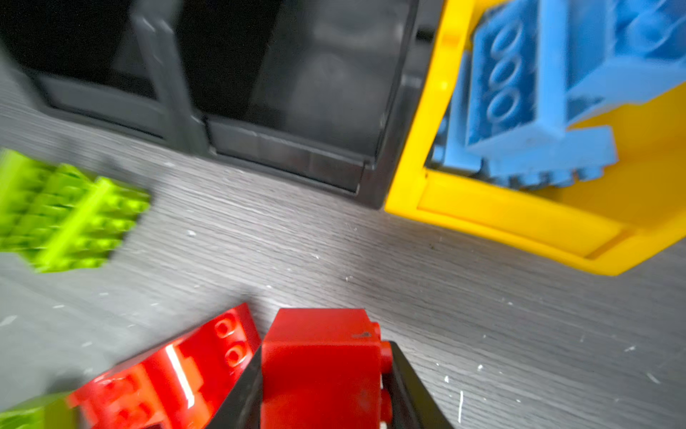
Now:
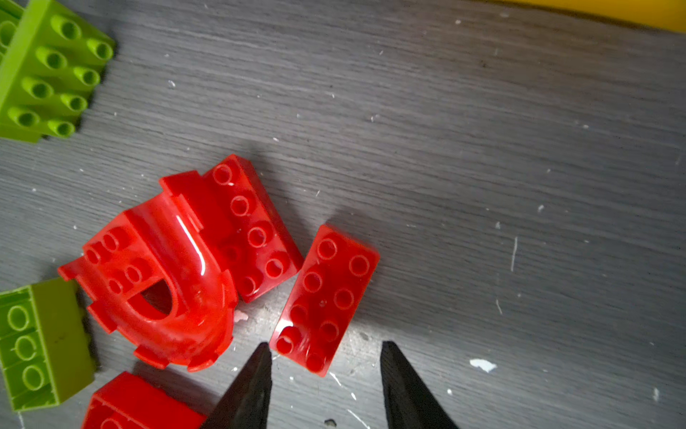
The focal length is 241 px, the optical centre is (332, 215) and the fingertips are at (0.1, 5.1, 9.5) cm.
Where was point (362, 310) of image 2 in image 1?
out of view
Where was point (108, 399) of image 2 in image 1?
out of view
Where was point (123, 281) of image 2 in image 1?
[124, 421]
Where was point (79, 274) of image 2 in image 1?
[85, 405]
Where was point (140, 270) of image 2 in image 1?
[141, 413]
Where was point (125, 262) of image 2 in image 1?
[130, 404]
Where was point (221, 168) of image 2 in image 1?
[223, 323]
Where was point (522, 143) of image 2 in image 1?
[463, 311]
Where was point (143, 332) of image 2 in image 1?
out of view
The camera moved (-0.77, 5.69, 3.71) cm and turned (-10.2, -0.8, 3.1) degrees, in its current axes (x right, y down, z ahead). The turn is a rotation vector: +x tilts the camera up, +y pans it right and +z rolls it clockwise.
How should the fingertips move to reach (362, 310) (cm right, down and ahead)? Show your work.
Same point in image 1: out of view, so can't triangulate
Depth ≈ 13.2 cm
Right of the camera ≈ 1.6 cm
Down from the camera ≈ 4.9 cm
From the fingertips = (right, down, depth) - fingertips = (1.6, 4.9, 13.2) - (0.1, 5.1, 9.5) = (1.5, -0.2, 3.7) cm
Would the fingertips close on that exact spot? no
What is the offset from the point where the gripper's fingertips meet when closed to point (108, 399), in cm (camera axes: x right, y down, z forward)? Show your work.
Same point in image 1: out of view, so can't triangulate
Depth ≈ 13.0 cm
Right of the camera ≈ -12.2 cm
Down from the camera ≈ 9.3 cm
From the fingertips = (right, down, depth) - fingertips = (-12.2, 9.3, 13.0) - (0.1, 5.1, 9.5) = (-12.3, 4.2, 3.5) cm
Would the fingertips close on that exact spot? no
